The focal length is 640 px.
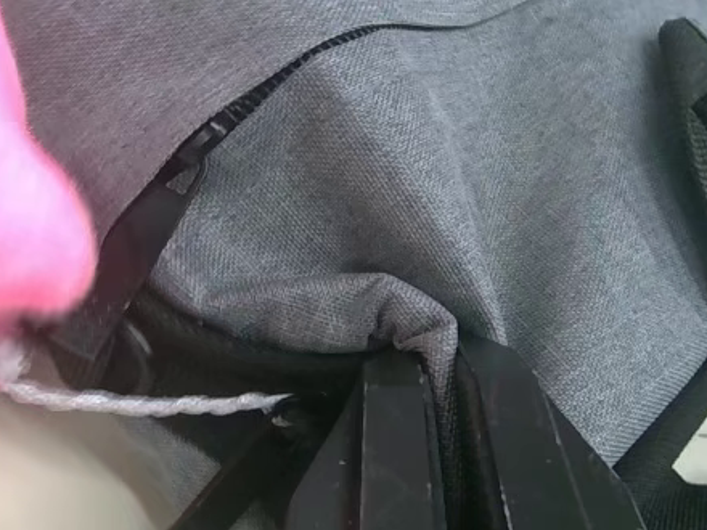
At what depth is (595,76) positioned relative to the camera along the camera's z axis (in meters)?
0.12

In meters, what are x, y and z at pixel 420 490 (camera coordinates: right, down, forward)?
(0.007, 0.022, 0.061)

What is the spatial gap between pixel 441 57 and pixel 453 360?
0.05m

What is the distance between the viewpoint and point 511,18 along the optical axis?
0.404 feet

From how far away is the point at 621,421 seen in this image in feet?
0.31

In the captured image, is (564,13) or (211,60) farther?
(564,13)

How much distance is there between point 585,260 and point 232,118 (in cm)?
6.0

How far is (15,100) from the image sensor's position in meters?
0.09

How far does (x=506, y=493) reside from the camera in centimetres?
6.1

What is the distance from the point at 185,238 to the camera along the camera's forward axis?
0.09m

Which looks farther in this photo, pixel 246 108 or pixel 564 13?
pixel 564 13

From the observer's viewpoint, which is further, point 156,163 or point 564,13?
point 564,13

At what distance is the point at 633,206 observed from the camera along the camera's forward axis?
0.11 m

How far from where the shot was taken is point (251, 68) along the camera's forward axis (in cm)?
9.2

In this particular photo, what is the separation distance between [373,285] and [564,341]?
3.2 cm

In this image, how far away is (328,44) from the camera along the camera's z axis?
0.09m

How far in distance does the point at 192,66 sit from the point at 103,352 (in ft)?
0.14

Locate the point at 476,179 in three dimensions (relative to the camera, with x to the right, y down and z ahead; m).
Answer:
(0.021, -0.014, 0.106)

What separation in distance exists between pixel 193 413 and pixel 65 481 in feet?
0.10

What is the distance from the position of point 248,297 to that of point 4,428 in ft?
0.16

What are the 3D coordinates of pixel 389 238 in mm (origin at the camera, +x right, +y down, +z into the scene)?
(5, -4, 92)
